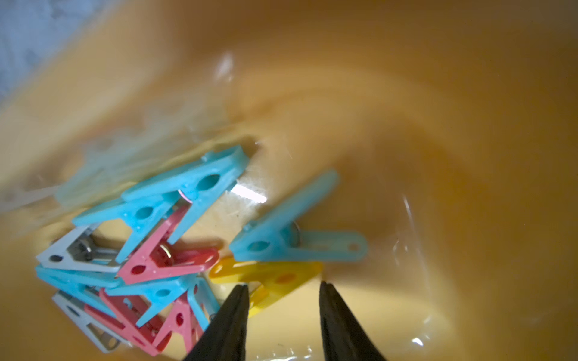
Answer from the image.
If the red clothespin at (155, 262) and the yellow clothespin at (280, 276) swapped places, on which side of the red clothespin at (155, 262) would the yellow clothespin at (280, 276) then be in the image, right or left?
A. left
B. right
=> A
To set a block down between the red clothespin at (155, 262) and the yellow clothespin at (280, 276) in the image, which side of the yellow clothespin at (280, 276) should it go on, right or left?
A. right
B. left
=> B
